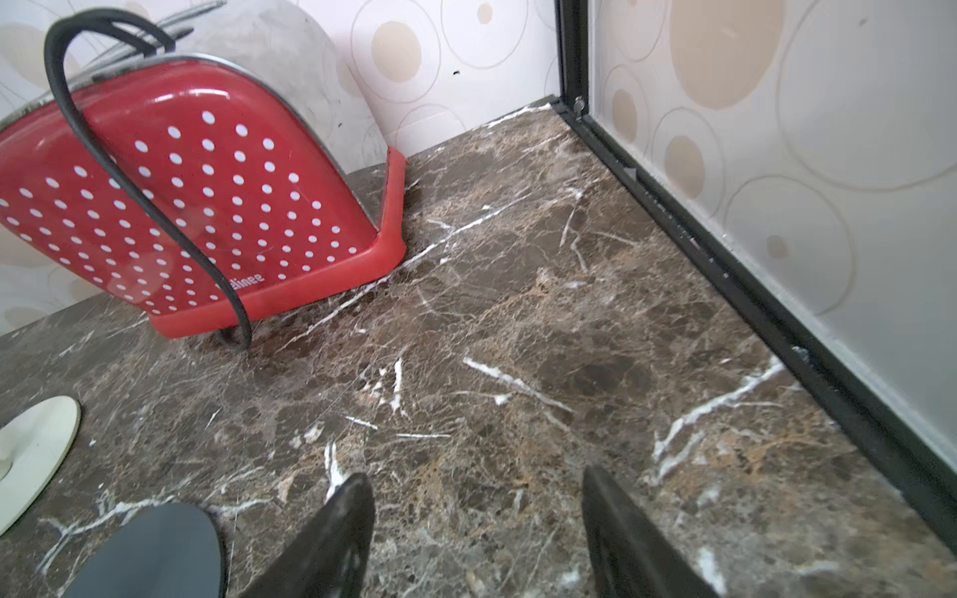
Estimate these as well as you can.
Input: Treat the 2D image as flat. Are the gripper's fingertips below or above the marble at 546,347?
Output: Below.
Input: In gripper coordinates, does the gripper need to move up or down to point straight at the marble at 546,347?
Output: Down.
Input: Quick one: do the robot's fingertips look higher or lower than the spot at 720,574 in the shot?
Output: Higher.
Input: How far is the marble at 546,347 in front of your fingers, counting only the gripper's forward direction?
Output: Roughly 13 centimetres.
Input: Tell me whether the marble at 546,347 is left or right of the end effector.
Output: Right.
